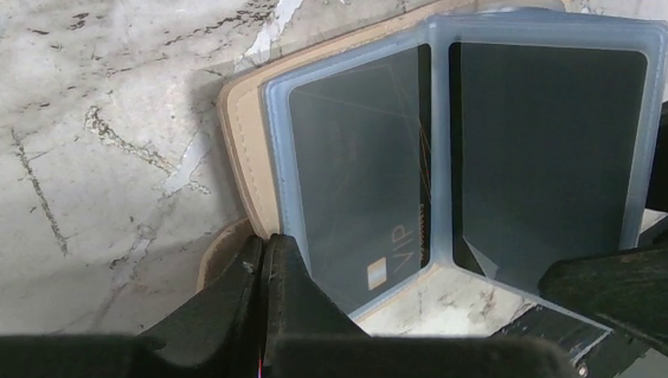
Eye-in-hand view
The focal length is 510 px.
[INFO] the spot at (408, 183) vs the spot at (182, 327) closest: the spot at (182, 327)
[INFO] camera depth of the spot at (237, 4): 12.6 centimeters
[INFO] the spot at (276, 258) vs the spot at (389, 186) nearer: the spot at (276, 258)
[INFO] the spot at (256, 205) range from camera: 14.1 centimeters
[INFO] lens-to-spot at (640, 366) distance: 43.7 centimeters
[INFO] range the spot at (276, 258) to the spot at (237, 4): 6.4 centimeters
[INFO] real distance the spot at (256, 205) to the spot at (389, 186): 4.8 centimeters
